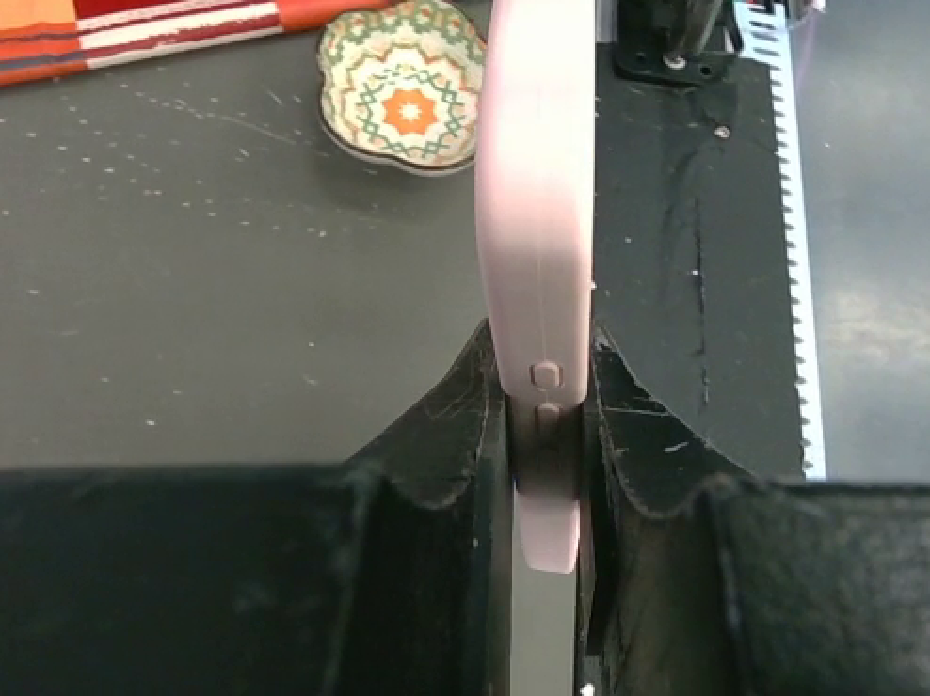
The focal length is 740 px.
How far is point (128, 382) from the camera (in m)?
0.316
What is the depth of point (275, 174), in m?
0.363
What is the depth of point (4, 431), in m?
0.298
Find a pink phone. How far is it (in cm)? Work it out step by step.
Position in the image: (539, 113)
Edge pixels: (475, 213), (592, 213)
Apparent span = 592 − 475 = 117 px
Real span ≈ 1.2 cm
Depth = focal length × real span ÷ apparent span = 740 × 1.2 ÷ 117 = 7.6 cm
